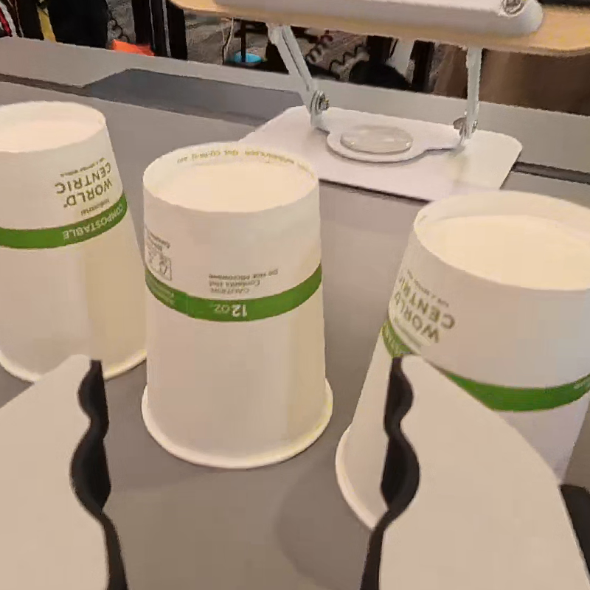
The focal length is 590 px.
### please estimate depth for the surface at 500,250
179 mm

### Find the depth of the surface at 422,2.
390 mm

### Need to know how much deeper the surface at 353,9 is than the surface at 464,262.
243 mm

